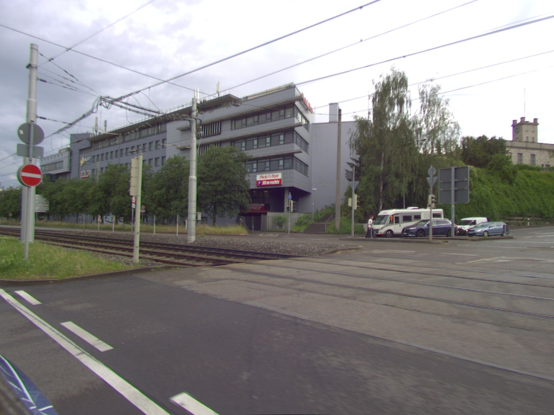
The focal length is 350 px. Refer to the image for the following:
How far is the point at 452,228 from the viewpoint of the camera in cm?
2629

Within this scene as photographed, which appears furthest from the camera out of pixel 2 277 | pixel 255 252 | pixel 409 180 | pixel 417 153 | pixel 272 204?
pixel 272 204

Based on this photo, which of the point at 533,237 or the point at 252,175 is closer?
the point at 533,237

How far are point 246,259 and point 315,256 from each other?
2928 millimetres

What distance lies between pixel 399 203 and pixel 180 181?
93.9ft

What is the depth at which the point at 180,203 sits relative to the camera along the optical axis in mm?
45652

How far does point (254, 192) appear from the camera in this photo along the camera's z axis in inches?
2412

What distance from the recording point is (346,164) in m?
56.2

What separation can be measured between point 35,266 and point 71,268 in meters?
0.90

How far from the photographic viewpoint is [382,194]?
39627 mm

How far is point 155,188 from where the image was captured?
1830 inches

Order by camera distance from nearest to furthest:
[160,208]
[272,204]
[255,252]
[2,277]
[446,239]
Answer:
[2,277] < [255,252] < [446,239] < [160,208] < [272,204]

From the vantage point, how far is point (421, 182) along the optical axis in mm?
38854

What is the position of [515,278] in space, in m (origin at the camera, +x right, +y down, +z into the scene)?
(5.96, 1.72, 8.41)

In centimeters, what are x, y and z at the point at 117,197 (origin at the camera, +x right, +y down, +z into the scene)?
(-2400, -138, 5307)

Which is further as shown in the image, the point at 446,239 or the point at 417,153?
the point at 417,153

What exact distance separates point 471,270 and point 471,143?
57919 millimetres

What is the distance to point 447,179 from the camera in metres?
27.2

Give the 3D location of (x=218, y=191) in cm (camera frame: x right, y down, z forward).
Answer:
(-659, -177, 3920)

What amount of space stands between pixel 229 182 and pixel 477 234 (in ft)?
86.5

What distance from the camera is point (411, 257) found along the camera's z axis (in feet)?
44.3

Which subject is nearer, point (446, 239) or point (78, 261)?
point (78, 261)

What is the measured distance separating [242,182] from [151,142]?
127 ft
